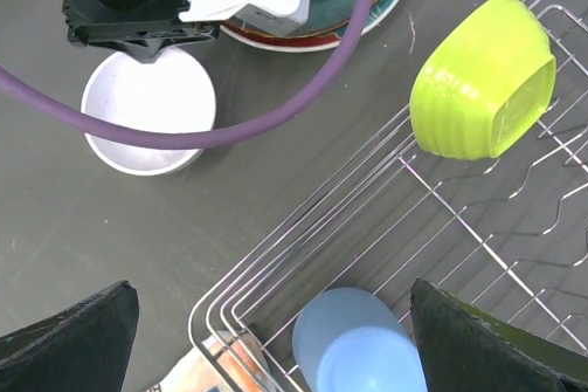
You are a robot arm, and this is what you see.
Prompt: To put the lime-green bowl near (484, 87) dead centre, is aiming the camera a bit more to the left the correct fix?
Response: no

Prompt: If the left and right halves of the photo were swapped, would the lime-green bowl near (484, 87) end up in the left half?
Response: yes

